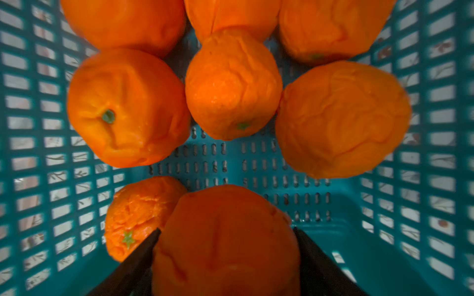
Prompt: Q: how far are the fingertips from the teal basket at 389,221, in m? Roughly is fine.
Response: 0.11 meters.

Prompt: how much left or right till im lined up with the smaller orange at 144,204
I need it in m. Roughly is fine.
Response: Left 0.06 meters.

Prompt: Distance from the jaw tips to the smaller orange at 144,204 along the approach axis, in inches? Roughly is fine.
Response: 1 inch.

